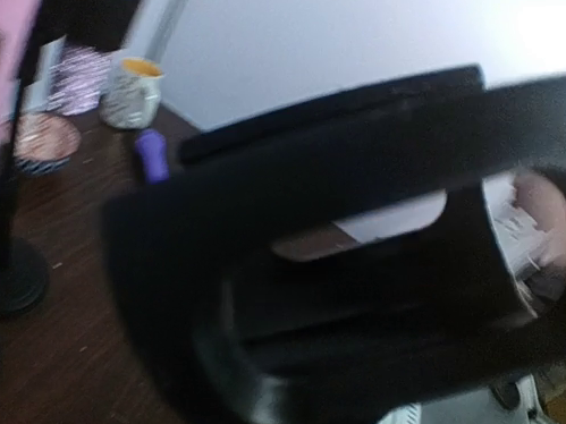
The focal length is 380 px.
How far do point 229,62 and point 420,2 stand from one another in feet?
1.44

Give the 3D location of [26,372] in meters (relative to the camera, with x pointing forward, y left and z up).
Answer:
(0.284, 0.244, -0.149)

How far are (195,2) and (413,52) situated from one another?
499mm

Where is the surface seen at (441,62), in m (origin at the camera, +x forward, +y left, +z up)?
(0.695, -0.322, 0.305)

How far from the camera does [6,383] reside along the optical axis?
26.3 centimetres

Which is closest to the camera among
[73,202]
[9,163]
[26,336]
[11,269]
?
[9,163]

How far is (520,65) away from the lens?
64.0cm

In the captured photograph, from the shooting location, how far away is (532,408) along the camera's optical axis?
2.298 ft

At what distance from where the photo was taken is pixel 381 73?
2.440 ft

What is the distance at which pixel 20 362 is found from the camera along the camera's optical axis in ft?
0.94

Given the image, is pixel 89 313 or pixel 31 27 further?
pixel 89 313

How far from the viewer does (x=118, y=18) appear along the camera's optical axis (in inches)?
7.74

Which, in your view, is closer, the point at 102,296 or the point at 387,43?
the point at 102,296

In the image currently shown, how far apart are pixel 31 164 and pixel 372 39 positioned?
659 millimetres

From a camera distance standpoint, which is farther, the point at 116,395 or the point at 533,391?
the point at 533,391

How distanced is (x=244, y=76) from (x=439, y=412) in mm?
786

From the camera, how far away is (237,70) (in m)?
0.83

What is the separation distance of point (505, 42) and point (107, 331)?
0.84 meters

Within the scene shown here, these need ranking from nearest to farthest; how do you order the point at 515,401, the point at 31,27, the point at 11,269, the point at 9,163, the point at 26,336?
the point at 31,27, the point at 9,163, the point at 26,336, the point at 11,269, the point at 515,401

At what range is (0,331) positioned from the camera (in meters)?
0.30

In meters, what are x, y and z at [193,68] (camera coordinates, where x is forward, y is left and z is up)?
(0.863, 0.212, 0.348)

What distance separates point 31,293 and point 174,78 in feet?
2.27

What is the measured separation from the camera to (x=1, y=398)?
25.1cm
